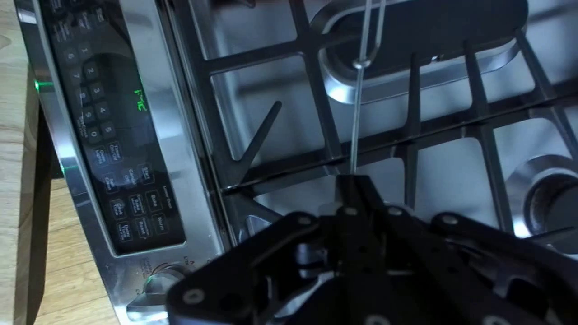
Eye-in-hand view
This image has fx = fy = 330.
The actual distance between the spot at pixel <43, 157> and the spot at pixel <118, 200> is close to three hundred ten millimetres.
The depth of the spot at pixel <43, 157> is five hundred twenty-nine millimetres.
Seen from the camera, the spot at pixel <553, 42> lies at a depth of three hundred eighty-one millimetres.
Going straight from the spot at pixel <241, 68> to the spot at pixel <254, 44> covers thirty-one millimetres.
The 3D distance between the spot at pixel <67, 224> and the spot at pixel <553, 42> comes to one thousand three hundred sixty-nine millimetres.
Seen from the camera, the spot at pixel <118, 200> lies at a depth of three hundred twenty-four millimetres.
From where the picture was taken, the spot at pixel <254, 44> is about three hundred three millimetres away.
